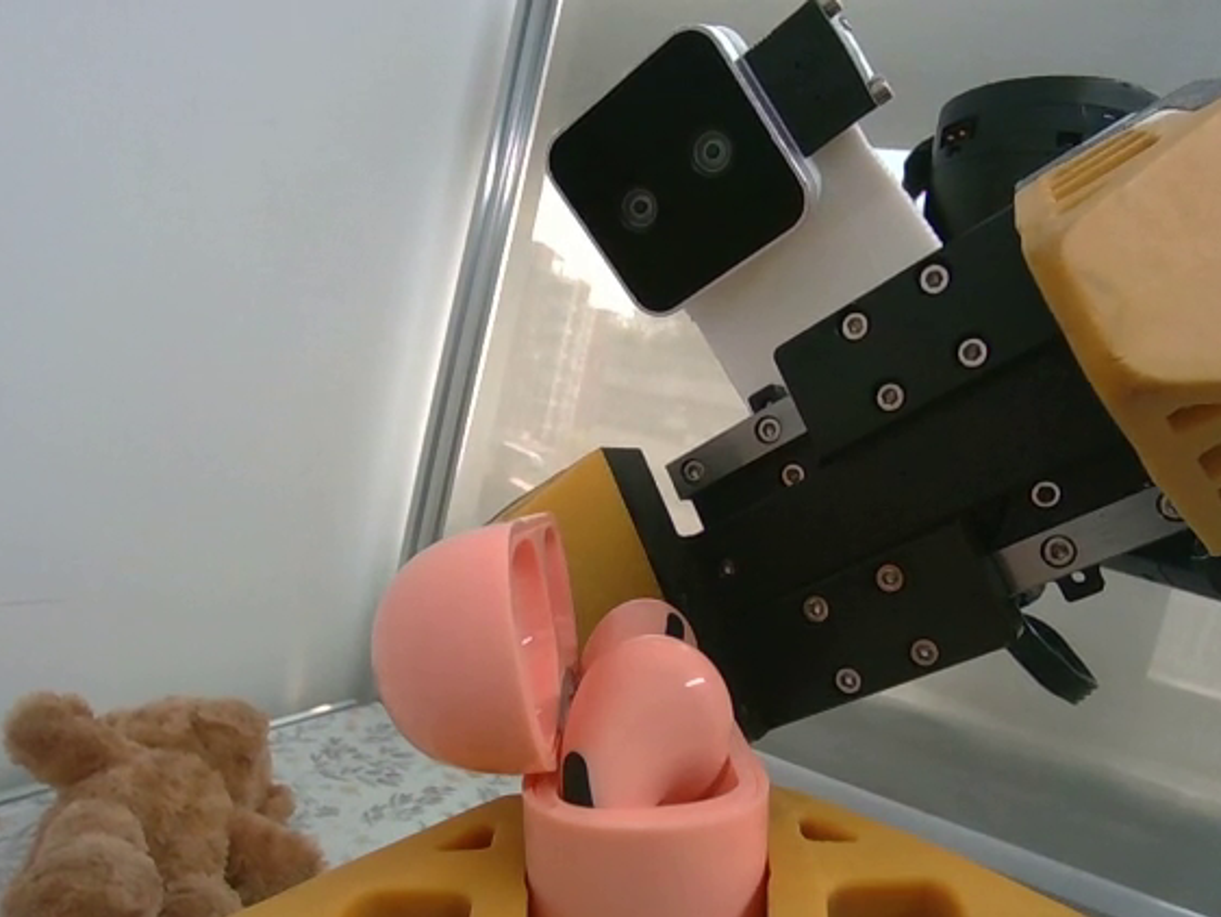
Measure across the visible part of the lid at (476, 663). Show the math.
True span: about 2.0 cm
Edge pixels: (459, 535), (491, 772)
Span in pixels = sqrt((491 - 459)^2 + (772 - 535)^2) = 239 px
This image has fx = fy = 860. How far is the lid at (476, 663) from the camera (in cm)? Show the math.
Distance from the camera = focal length * true span / span in pixels = 860 * 2.0 / 239 = 7.2 cm
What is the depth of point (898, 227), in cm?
16.8
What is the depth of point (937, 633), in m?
0.154
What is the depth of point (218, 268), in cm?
69.7
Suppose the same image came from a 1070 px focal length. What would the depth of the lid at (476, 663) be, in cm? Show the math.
Distance from the camera = focal length * true span / span in pixels = 1070 * 2.0 / 239 = 9.0 cm
